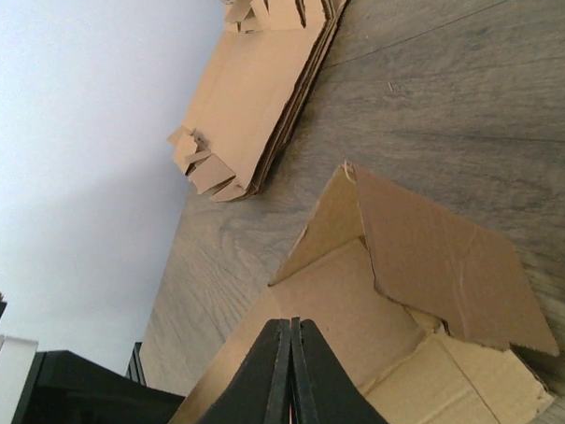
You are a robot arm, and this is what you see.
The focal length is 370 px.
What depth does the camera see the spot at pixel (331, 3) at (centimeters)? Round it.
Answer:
34 centimeters
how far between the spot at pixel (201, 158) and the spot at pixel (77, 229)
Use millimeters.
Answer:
305 millimeters
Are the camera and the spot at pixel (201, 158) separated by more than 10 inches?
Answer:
Yep
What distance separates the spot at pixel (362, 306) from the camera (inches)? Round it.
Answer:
5 inches
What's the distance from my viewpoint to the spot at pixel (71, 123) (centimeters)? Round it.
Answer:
61 centimeters
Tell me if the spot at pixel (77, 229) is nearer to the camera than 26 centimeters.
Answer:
Nope
